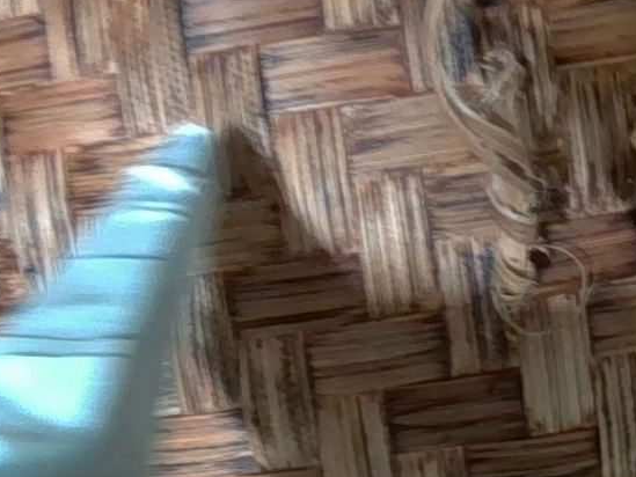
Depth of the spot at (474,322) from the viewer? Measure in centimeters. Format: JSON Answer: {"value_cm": 14.0}
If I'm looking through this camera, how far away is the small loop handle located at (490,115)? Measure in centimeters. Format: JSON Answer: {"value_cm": 13.4}
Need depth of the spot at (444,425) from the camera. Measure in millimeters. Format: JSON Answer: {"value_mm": 143}
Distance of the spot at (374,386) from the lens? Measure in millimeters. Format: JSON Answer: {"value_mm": 144}
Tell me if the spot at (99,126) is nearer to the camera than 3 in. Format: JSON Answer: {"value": false}
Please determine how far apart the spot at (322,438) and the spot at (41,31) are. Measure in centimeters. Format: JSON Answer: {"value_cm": 9.3}
